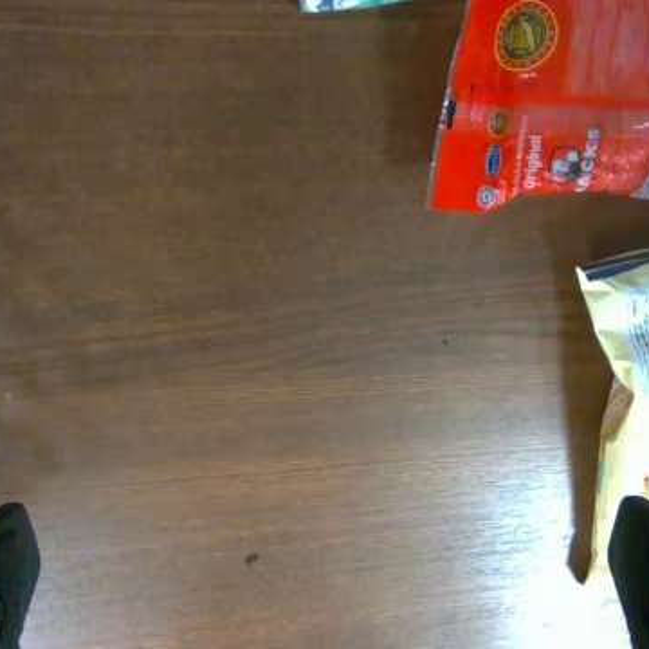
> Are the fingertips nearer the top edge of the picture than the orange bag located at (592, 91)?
No.
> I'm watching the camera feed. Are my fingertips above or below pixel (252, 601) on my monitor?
The fingertips appear above pixel (252, 601) in the picture.
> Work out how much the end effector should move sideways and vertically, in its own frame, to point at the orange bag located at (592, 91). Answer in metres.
Go 0.121 metres to the right and 0.052 metres up.
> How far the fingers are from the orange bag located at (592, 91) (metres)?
About 0.253 metres straight-line.
